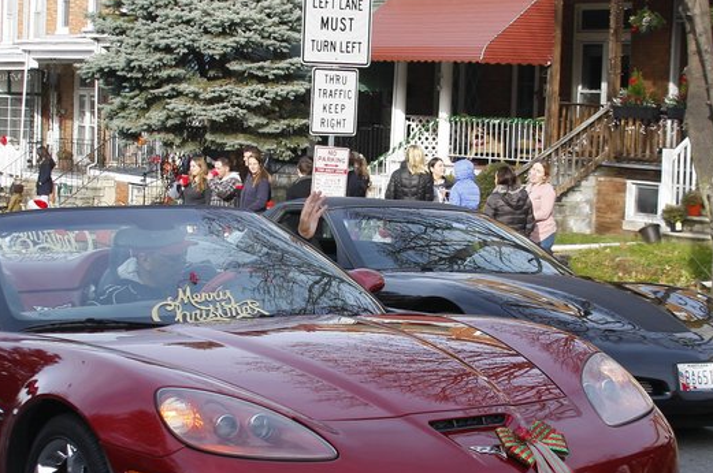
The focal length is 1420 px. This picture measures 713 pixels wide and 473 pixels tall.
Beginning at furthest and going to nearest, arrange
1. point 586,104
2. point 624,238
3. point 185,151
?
point 185,151 → point 586,104 → point 624,238

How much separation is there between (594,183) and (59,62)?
24.0m

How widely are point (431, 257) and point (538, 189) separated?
784cm

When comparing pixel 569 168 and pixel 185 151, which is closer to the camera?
pixel 569 168

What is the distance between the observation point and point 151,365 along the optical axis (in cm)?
460

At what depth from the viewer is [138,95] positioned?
1266 inches

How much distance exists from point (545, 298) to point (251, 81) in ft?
76.5

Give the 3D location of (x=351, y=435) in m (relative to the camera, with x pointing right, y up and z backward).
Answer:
(-0.02, -0.60, -4.25)

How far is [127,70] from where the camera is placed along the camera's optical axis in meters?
32.0

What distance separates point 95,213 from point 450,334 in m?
1.66

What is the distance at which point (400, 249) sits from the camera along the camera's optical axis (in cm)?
950

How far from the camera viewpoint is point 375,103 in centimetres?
3396

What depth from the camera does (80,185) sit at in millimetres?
39042

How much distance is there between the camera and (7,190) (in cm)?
4335

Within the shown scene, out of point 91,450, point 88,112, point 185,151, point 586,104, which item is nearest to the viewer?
point 91,450

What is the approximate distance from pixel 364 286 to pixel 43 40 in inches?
1479

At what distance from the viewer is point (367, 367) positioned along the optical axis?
4.67 meters

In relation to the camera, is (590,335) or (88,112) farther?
(88,112)

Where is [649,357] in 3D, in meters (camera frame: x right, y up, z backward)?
(1.67, -0.69, -8.10)

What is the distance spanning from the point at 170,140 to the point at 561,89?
8.91 metres

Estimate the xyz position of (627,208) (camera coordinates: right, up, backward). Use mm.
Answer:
(4611, 475, -24297)

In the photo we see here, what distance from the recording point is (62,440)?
463 centimetres

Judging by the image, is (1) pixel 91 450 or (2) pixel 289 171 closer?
(1) pixel 91 450
